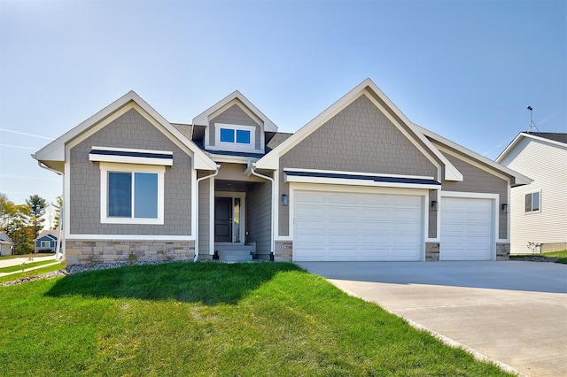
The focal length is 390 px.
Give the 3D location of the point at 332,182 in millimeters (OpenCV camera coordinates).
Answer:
(1558, -183, 12344)

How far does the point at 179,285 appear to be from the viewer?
308 inches

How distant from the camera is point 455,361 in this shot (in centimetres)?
432

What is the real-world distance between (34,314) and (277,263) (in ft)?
18.3

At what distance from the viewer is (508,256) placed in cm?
1452

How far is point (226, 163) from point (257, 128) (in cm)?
214

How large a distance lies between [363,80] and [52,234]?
198 feet

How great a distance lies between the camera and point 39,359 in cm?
498

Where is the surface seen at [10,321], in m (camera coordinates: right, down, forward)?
(-4.45, 2.17, 6.35)

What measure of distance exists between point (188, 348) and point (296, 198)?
7710mm

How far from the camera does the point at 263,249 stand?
13539 mm

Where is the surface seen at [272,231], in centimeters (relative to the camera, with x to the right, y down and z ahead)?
(-34, 134, 1210)

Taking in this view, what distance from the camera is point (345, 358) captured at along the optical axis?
14.8 feet

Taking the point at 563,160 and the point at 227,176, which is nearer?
the point at 227,176

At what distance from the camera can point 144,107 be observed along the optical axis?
11.4 metres

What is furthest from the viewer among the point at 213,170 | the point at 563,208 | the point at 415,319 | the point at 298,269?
the point at 563,208

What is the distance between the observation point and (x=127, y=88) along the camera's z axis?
11.6 metres

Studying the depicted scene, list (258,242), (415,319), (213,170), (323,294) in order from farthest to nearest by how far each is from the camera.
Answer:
(258,242)
(213,170)
(323,294)
(415,319)

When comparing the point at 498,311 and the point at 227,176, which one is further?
the point at 227,176

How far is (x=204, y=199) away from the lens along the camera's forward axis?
12633 mm

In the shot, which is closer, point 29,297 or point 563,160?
point 29,297

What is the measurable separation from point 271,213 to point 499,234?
8653 mm

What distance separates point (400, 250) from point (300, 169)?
4.46 metres
